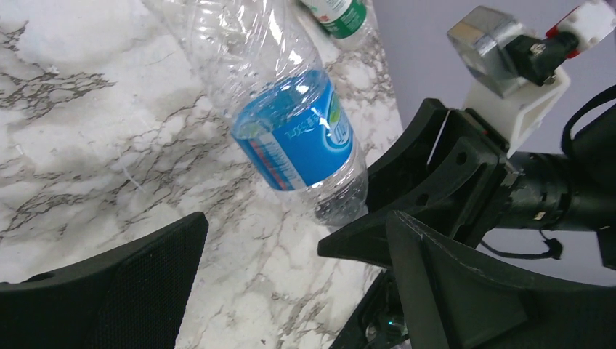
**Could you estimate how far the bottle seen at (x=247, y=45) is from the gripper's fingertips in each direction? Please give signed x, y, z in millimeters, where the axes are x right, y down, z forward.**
(-22, -81, -2)

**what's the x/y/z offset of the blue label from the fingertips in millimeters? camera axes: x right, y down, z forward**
(1, -32, 9)

